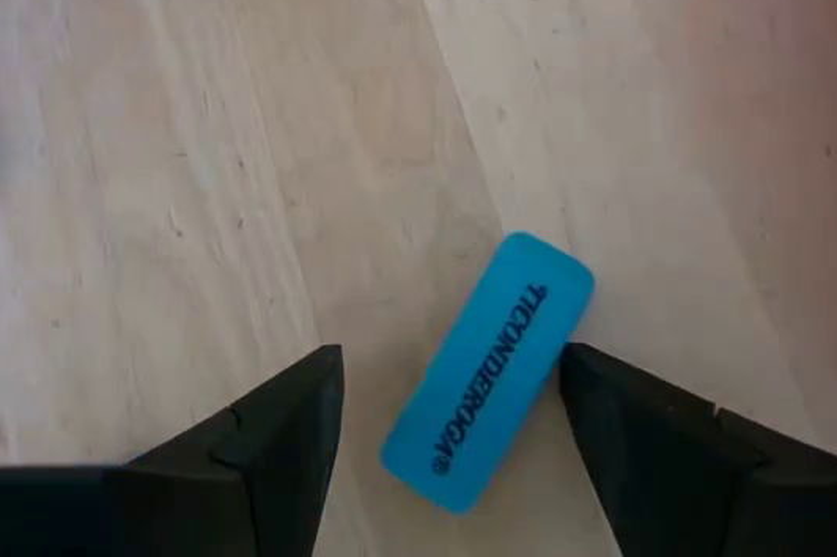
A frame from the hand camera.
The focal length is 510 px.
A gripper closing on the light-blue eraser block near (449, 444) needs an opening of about 2.0 centimetres.
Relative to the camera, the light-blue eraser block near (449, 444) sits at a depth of 9.7 centimetres.
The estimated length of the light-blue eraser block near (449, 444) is 5.3 centimetres.
